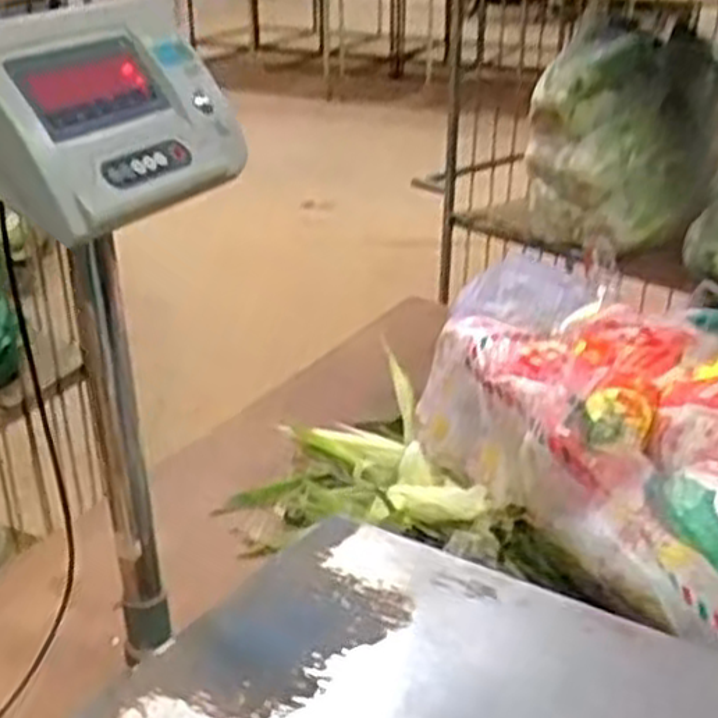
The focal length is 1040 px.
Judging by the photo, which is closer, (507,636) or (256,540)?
(507,636)

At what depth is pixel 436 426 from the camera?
1234 mm

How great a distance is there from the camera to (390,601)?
928 mm

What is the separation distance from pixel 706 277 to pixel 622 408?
1.21m

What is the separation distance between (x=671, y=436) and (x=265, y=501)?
491 millimetres

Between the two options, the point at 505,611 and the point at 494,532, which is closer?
the point at 505,611

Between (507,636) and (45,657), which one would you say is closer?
(507,636)

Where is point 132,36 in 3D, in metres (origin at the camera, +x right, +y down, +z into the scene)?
(-0.169, -0.239, 0.794)

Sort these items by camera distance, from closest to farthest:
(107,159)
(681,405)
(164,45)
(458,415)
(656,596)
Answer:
(107,159), (164,45), (656,596), (681,405), (458,415)

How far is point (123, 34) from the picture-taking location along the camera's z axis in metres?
0.79

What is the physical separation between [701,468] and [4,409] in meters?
1.10

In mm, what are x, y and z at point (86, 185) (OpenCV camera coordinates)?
(-187, -118, 723)

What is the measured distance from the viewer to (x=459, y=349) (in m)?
1.22

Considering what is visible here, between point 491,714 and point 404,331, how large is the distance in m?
0.94

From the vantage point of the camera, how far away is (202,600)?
46.22 inches

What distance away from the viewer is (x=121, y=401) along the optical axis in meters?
0.90

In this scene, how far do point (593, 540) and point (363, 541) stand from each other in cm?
23.7

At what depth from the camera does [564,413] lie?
1.06m

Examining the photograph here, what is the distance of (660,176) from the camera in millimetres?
2280

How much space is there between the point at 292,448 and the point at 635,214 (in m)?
1.37

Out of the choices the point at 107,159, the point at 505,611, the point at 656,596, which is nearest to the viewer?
the point at 107,159

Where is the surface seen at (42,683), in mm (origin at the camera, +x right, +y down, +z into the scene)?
(-299, 306, 959)

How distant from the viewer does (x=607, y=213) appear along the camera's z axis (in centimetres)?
227.1
